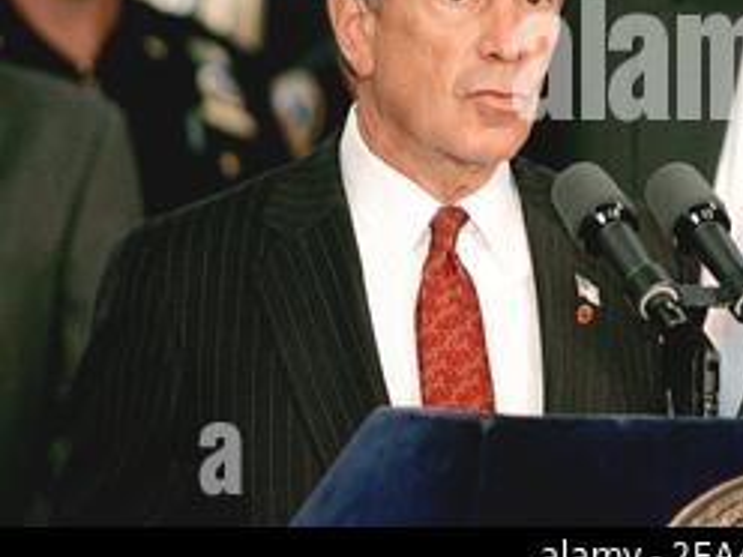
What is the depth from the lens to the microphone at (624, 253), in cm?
603.5
